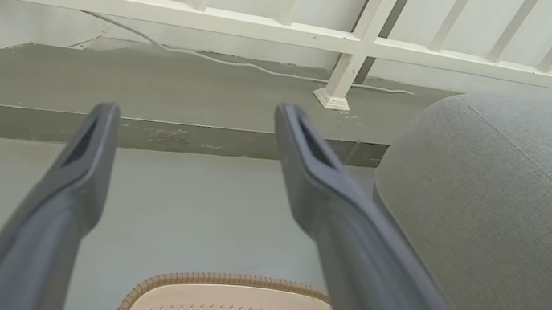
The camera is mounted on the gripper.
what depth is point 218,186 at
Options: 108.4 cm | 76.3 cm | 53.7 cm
76.3 cm

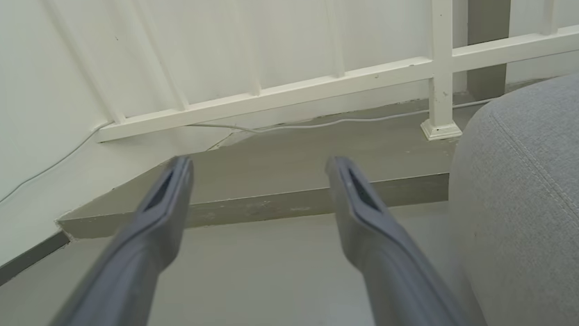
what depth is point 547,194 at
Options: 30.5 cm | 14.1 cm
30.5 cm

